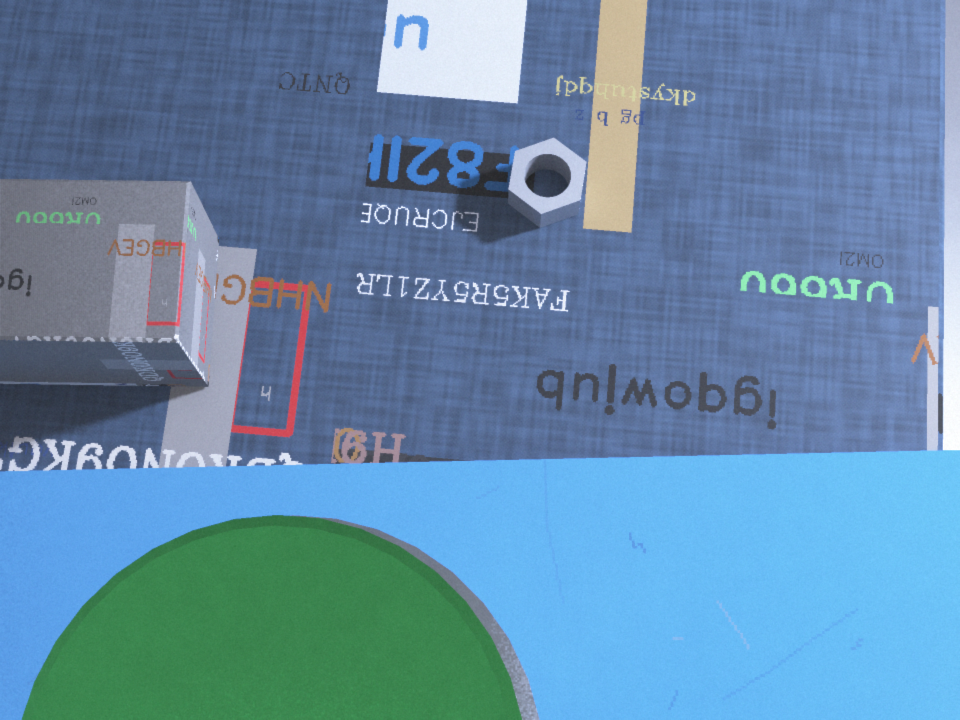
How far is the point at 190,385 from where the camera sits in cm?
38.6

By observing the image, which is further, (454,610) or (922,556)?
(922,556)

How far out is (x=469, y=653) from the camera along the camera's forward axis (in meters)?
0.22

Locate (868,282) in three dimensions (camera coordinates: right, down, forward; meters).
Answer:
(0.103, -0.021, 0.395)

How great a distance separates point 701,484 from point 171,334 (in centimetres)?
13.7

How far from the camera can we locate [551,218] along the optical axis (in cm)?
39.6

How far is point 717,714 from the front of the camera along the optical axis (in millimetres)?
361

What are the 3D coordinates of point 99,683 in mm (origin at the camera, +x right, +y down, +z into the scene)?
(-55, 47, 215)

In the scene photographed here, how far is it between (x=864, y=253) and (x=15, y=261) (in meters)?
0.22

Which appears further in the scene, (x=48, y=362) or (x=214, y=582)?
(x=48, y=362)

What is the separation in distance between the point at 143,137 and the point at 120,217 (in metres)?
0.06

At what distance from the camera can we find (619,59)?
41.4 centimetres

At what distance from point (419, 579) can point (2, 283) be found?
0.18m

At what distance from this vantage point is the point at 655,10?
0.42 metres

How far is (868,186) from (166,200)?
187 millimetres

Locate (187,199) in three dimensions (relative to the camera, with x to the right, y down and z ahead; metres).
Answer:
(-0.071, -0.039, 0.359)

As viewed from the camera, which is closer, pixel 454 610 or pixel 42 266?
pixel 454 610

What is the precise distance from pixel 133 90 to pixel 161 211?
7.0 centimetres

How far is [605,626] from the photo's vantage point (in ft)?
1.20

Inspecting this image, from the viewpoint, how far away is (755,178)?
404 millimetres

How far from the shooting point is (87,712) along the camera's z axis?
0.21 meters
